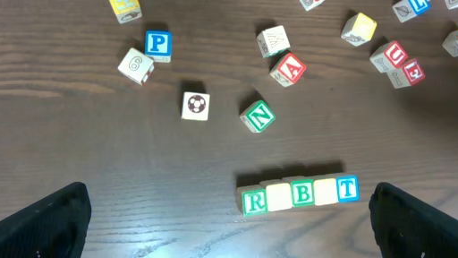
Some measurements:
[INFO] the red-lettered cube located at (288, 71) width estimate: 1.3 inches
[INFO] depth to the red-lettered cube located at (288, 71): 14.4 inches
